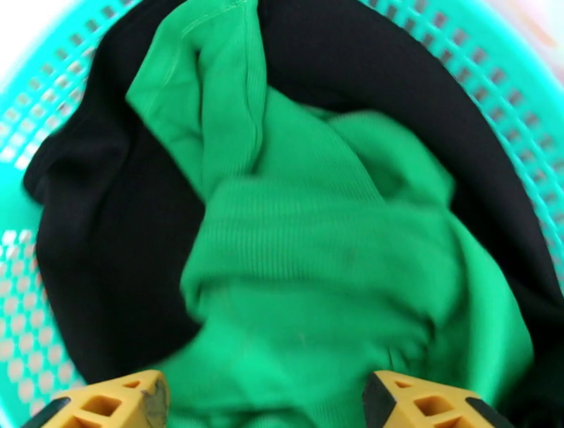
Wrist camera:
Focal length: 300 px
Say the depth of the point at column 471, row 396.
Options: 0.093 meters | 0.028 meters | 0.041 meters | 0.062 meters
0.062 meters
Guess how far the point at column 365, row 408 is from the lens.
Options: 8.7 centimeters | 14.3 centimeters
8.7 centimeters
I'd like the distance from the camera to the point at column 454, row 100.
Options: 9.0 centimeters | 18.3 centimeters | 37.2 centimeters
9.0 centimeters
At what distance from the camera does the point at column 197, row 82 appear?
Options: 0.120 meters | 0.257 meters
0.120 meters
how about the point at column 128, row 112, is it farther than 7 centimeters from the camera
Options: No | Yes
Yes
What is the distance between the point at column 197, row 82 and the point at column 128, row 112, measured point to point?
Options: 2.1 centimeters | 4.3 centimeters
4.3 centimeters
